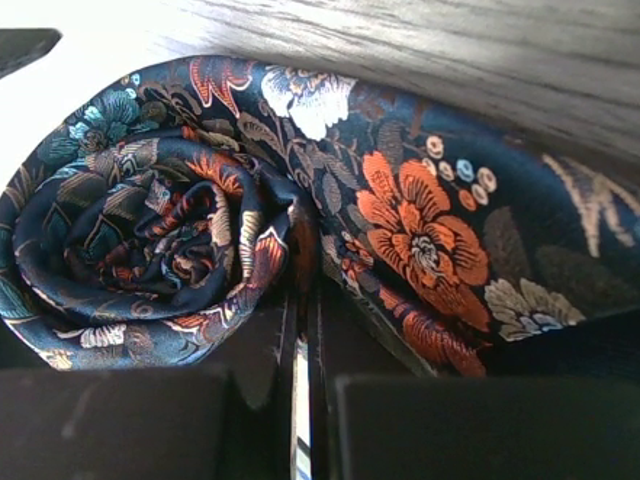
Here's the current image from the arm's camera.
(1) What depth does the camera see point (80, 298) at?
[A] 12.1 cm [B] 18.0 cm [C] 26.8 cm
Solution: A
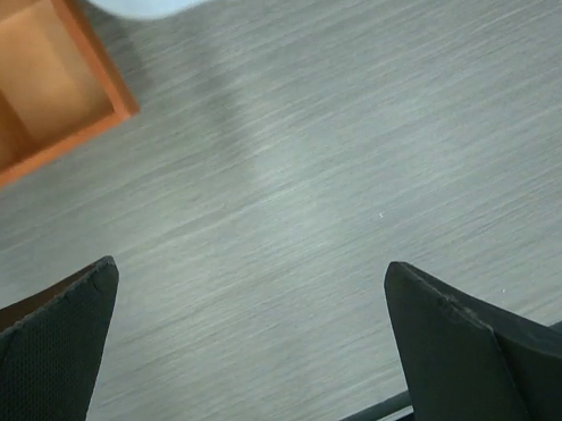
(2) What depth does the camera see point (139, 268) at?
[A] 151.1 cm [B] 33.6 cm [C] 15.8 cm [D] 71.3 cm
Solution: B
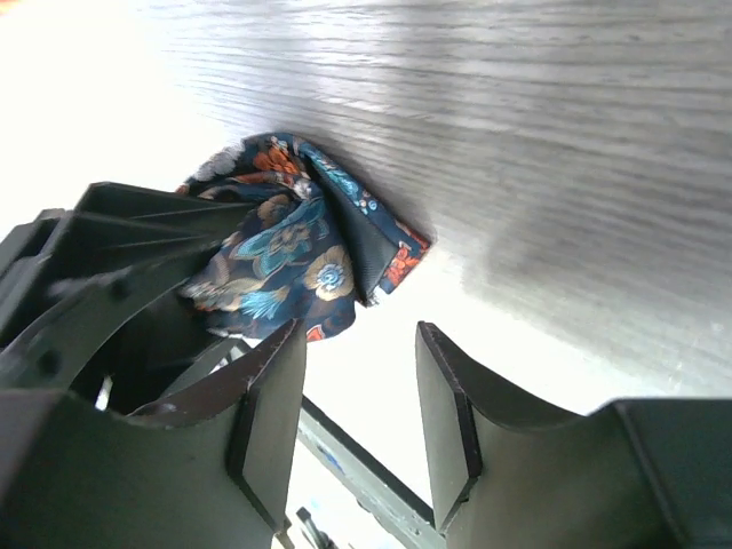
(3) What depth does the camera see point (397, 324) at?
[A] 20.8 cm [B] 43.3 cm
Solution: A
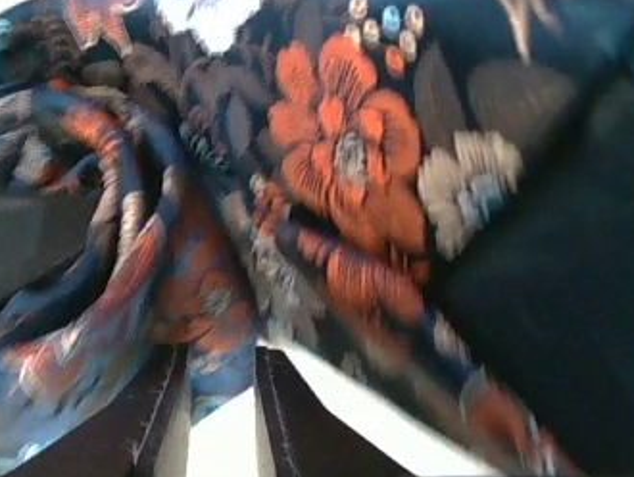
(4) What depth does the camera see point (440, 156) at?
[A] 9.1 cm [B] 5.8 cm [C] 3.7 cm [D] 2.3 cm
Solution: A
